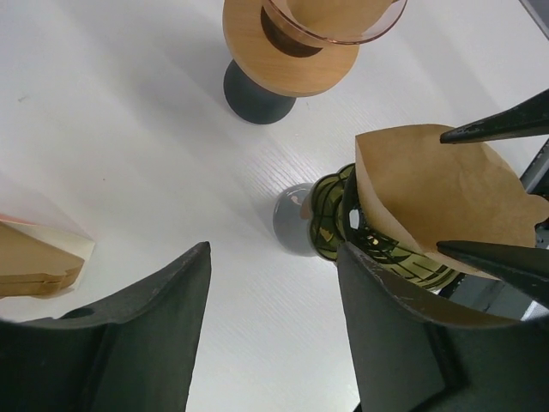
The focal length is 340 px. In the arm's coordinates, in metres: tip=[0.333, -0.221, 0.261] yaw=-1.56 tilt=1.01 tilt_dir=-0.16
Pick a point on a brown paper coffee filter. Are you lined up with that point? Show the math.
Brown paper coffee filter: at (427, 192)
Where the gripper would land if lowered straight down: (221, 245)
Error right in the picture ≈ 0.100 m
Error up in the picture ≈ 0.032 m
Picture right, in the arm's axes = (cos(yaw), sin(yaw)) = (cos(-1.56), sin(-1.56)) = (0.011, -1.000)
Picture up, in the arm's axes = (-sin(yaw), cos(yaw)) = (1.000, 0.011)
Move = error right * picture right + error up * picture up = 0.100 * (0.011, -1.000) + 0.032 * (1.000, 0.011) = (0.033, -0.100) m
Target = tip + move = (0.333, -0.221) + (0.033, -0.100) = (0.366, -0.321) m
Distance to move = sqrt(0.033^2 + (-0.100)^2) = 0.105 m
Lined up (within 0.02 m)? 0.105 >= 0.02, so no
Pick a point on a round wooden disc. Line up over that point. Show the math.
Round wooden disc: at (285, 75)
Where the gripper would land if lowered straight down: (221, 245)
Error right in the picture ≈ 0.038 m
Error up in the picture ≈ 0.140 m
Picture right, in the arm's axes = (cos(yaw), sin(yaw)) = (cos(-1.56), sin(-1.56)) = (0.011, -1.000)
Picture up, in the arm's axes = (-sin(yaw), cos(yaw)) = (1.000, 0.011)
Move = error right * picture right + error up * picture up = 0.038 * (0.011, -1.000) + 0.140 * (1.000, 0.011) = (0.140, -0.036) m
Target = tip + move = (0.333, -0.221) + (0.140, -0.036) = (0.473, -0.257) m
Distance to move = sqrt(0.140^2 + (-0.036)^2) = 0.145 m
Lined up to begin with (within 0.02 m)? 0.145 >= 0.02, so no
